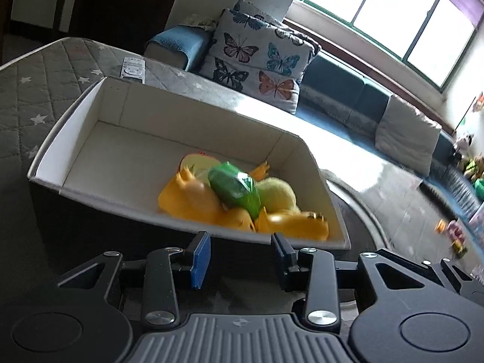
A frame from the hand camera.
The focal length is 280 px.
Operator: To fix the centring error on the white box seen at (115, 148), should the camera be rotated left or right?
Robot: left
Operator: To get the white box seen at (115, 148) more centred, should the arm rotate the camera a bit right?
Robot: no
